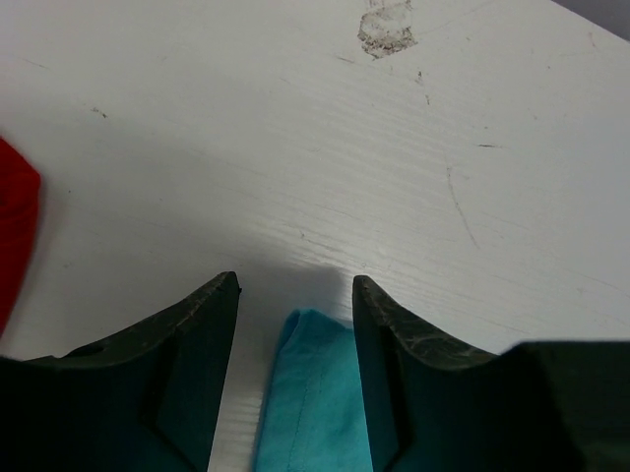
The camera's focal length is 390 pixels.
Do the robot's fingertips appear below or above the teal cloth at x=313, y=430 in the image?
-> above
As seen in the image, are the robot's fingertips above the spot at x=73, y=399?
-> yes
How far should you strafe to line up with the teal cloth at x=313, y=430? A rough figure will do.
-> right 8 millimeters
